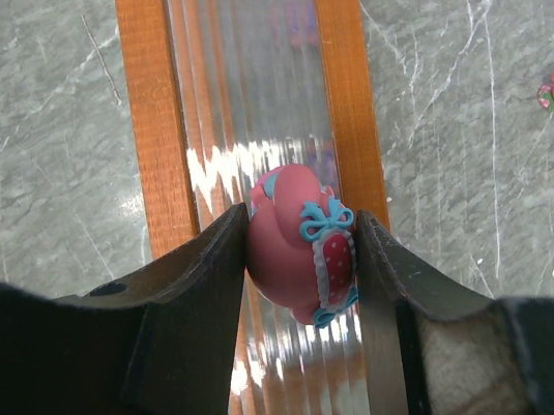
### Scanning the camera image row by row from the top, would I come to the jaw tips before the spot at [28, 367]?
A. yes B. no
A

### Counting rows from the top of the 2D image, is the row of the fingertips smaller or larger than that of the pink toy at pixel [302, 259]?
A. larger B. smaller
B

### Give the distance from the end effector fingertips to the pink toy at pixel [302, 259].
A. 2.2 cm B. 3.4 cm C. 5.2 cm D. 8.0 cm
A

